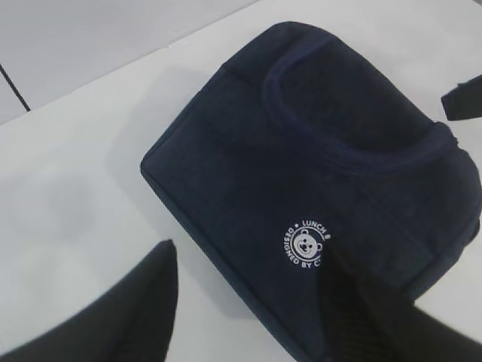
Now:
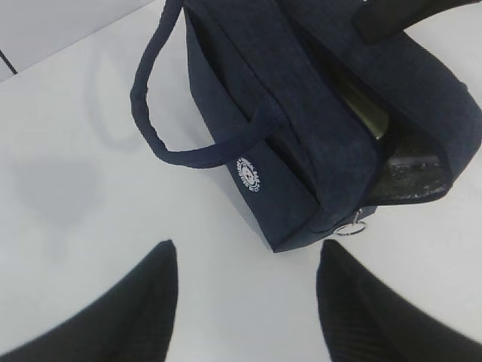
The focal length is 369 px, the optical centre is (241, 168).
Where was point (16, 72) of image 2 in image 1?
[29, 109]
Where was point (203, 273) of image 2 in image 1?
[203, 307]
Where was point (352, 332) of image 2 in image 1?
on the gripper
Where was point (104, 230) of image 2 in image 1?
[107, 262]
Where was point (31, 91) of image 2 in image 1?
[43, 127]
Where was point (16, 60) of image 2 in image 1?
[31, 98]
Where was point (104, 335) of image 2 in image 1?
on the gripper
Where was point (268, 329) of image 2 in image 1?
out of view
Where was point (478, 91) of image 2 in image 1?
[469, 134]
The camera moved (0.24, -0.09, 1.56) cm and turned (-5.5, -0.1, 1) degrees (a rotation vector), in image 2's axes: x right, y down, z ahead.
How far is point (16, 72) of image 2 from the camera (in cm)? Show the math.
In image 1: (29, 109)
Lens distortion: small
With the camera's turn undone = (29, 109) rotated by (5.5, 0.1, -1) degrees = (24, 76)
Shift in x = 24 - 16 = 8 px, too small to triangulate
Estimated depth ≈ 43.7 cm
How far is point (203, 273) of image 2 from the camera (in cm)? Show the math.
In image 1: (203, 307)
Lens distortion: small
With the camera's turn undone = (203, 307) rotated by (5.5, 0.1, -1) degrees = (207, 268)
Shift in y = 268 - 273 = -5 px, too small to triangulate
Estimated depth ≈ 35.4 cm
